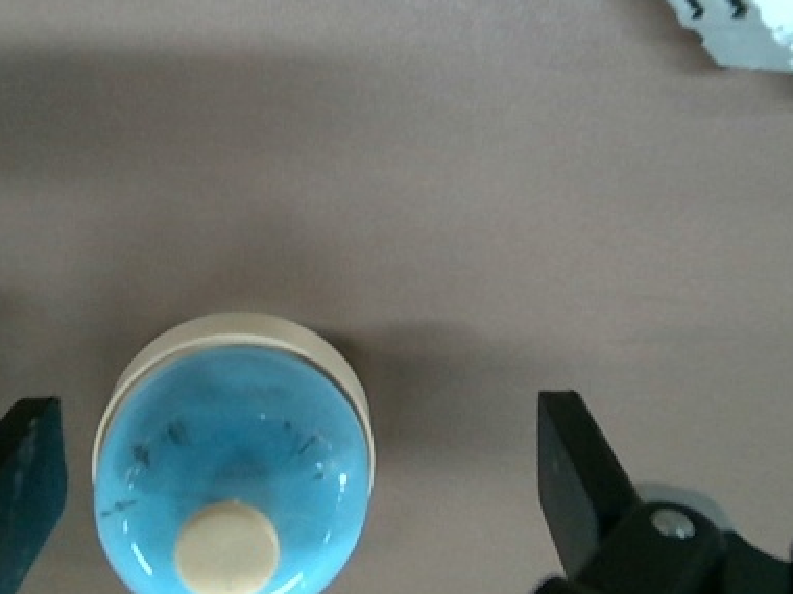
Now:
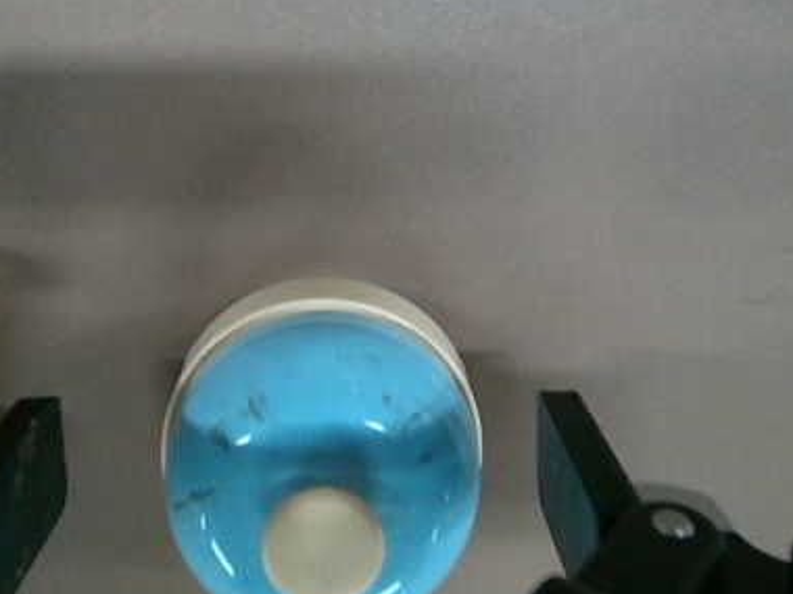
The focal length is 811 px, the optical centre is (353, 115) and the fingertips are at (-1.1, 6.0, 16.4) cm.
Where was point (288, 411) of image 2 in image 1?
[202, 434]
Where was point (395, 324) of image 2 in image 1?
[300, 357]
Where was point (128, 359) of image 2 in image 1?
[66, 379]
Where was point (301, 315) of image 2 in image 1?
[220, 349]
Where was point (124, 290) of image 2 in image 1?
[65, 319]
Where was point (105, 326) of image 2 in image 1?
[47, 350]
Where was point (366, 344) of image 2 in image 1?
[273, 377]
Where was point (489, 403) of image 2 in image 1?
[384, 397]
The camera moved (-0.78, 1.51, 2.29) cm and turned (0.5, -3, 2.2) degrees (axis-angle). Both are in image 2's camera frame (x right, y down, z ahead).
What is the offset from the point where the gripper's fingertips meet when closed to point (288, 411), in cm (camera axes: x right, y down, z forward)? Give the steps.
In image 1: (202, 434)
Lens distortion: small
With the camera's turn undone = (202, 434) rotated by (-0.5, 3, -2.2) degrees = (257, 444)
Shift in y = 444 - 411 = 33 px
Pixels from centre = 444 - 115 = 329 px
Depth = (focal length * move down - pixels from centre * move ahead) / shift = (811 * 1.51 - 329 * 2.29) / 33 = (1224.61 - 753.41) / 33 = 471.2 / 33 = 14.3 cm
Right of the camera = (x - centre x) * depth / focal length = (288 - 353) * 14.3 / 811 = -1.1 cm
Down from the camera = (y - centre y) * depth / focal length = (411 - 115) * 14.3 / 811 = 5.2 cm
From the fingertips = (right, down, depth) - fingertips = (-1.1, 5.2, 14.3) - (-1.1, 6.0, 16.4) = (0.0, -0.8, -2.1) cm
Is that point where the fingertips would close? maybe
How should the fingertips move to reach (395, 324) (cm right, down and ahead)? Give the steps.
In image 1: (300, 357)
Lens distortion: small
With the camera's turn undone = (300, 357) rotated by (-0.5, 3, -2.2) degrees = (352, 365)
Shift in x = 352 - 395 = -43 px
Pixels from centre = 352 - 353 = -1 px
Depth = (focal length * move right - pixels from centre * move ahead) / shift = (811 * (-0.78) - (-1) * 2.29) / (-43) = (-632.58 - (-2.29)) / (-43) = -630.29 / (-43) = 14.7 cm
Right of the camera = (x - centre x) * depth / focal length = (395 - 353) * 14.7 / 811 = 0.8 cm
Down from the camera = (y - centre y) * depth / focal length = (324 - 115) * 14.7 / 811 = 3.8 cm
From the fingertips = (right, down, depth) - fingertips = (0.8, 3.8, 14.7) - (-1.1, 6.0, 16.4) = (1.9, -2.2, -1.7) cm
Is that point where the fingertips would close? no
